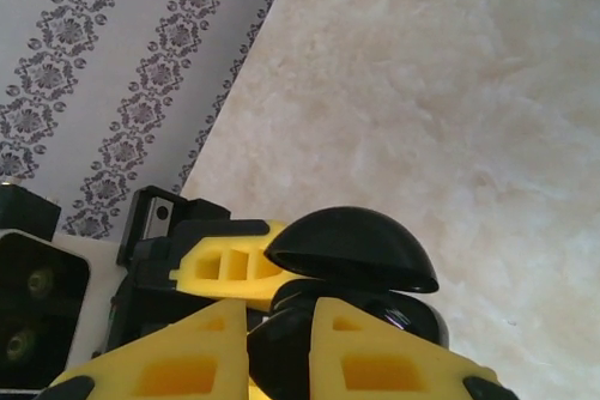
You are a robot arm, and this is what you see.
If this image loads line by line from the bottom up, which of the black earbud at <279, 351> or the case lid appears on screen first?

the black earbud

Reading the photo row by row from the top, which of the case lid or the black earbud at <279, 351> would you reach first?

the case lid

